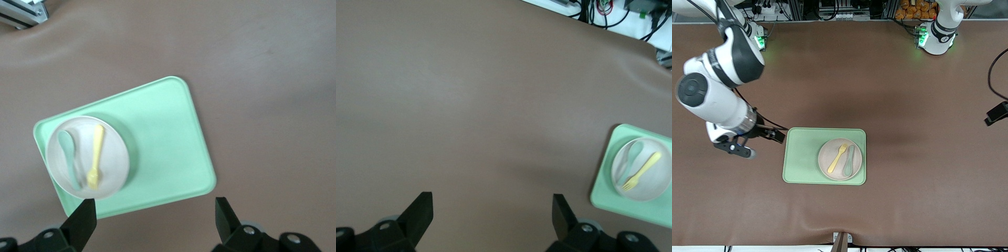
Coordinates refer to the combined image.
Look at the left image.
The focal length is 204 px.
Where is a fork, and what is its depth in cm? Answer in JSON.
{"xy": [96, 156], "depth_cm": 46.7}
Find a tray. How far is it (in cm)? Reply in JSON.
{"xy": [169, 142], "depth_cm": 44.6}
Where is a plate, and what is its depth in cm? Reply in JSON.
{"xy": [113, 157], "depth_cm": 46.5}
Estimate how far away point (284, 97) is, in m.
0.401
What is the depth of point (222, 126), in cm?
42.7
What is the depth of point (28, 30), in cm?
44.2
